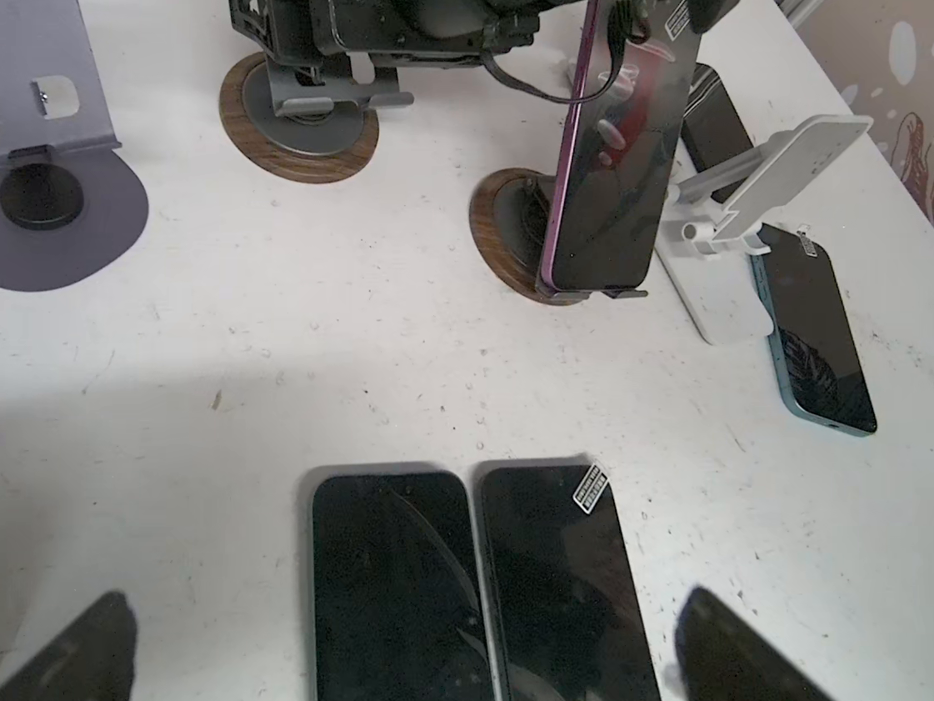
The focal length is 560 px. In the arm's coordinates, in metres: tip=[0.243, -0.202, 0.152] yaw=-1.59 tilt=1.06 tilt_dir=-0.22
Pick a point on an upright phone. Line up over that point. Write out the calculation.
Upright phone: at (611, 177)
Going straight down, the gripper lands at: (267, 646)
Offset right in the picture: about 0.140 m
Offset up in the picture: about 0.193 m
Picture right, in the arm's axes = (cos(yaw), sin(yaw)) = (cos(-1.59), sin(-1.59)) = (-0.019, -1.000)
Picture up, in the arm's axes = (-sin(yaw), cos(yaw)) = (1.000, -0.019)
Move = offset right * picture right + offset up * picture up = 0.140 * (-0.019, -1.000) + 0.193 * (1.000, -0.019) = (0.190, -0.144) m
Goal = tip + move = (0.243, -0.202) + (0.190, -0.144) = (0.433, -0.346) m
Distance to move = sqrt(0.190^2 + (-0.144)^2) = 0.238 m
Lined up before the move (within 0.02 m)? 0.238 >= 0.02, so no
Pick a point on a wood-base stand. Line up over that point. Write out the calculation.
Wood-base stand: at (502, 221)
Going straight down, the gripper lands at: (267, 646)
Offset right in the picture: about 0.113 m
Offset up in the picture: about 0.206 m
Picture right, in the arm's axes = (cos(yaw), sin(yaw)) = (cos(-1.59), sin(-1.59)) = (-0.019, -1.000)
Picture up, in the arm's axes = (-sin(yaw), cos(yaw)) = (1.000, -0.019)
Move = offset right * picture right + offset up * picture up = 0.113 * (-0.019, -1.000) + 0.206 * (1.000, -0.019) = (0.204, -0.117) m
Goal = tip + move = (0.243, -0.202) + (0.204, -0.117) = (0.447, -0.319) m
Distance to move = sqrt(0.204^2 + (-0.117)^2) = 0.235 m
Lined up before the move (within 0.02 m)? 0.235 >= 0.02, so no
